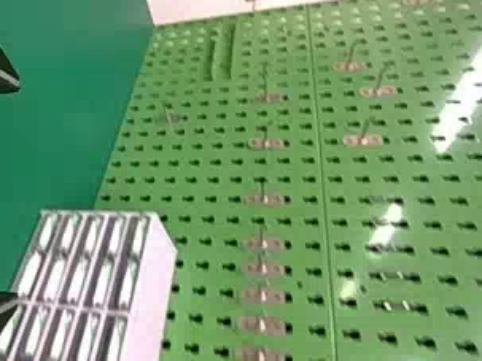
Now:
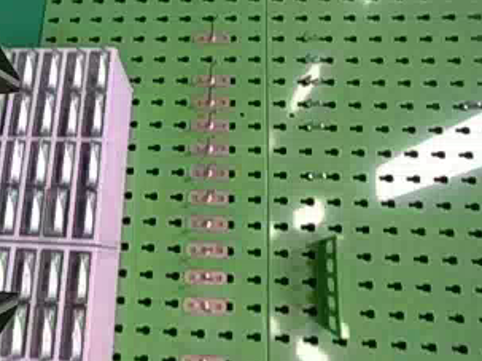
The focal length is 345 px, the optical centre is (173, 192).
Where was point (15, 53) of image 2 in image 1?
[60, 215]
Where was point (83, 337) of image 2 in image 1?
out of view
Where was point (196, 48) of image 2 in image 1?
[246, 208]
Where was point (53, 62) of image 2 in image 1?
[93, 226]
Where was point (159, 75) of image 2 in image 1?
[206, 237]
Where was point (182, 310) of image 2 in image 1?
out of view
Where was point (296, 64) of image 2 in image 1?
[363, 229]
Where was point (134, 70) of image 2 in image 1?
[179, 229]
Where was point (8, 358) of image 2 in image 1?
out of view
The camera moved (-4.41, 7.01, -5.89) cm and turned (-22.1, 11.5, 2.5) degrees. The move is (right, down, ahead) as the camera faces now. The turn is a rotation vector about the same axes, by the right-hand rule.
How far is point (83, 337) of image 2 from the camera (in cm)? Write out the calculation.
Same point in image 1: out of view, so can't triangulate
Depth ≈ 48.4 cm
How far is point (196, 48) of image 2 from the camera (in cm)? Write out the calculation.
Same point in image 1: (246, 208)
Lens distortion: small
Without the rotation = (246, 208) rotated by (22.1, -11.5, -2.5) degrees = (175, 69)
Shift in x = 175 - 196 = -21 px
Pixels from centre = 175 - 173 = 2 px
Depth = (focal length × move right - pixels from centre × move ahead) / shift = (345 × (-4.41) - 2 × (-5.89)) / (-21) = (-1521.45 - (-11.78)) / (-21) = -1509.67 / (-21) = 71.9 cm
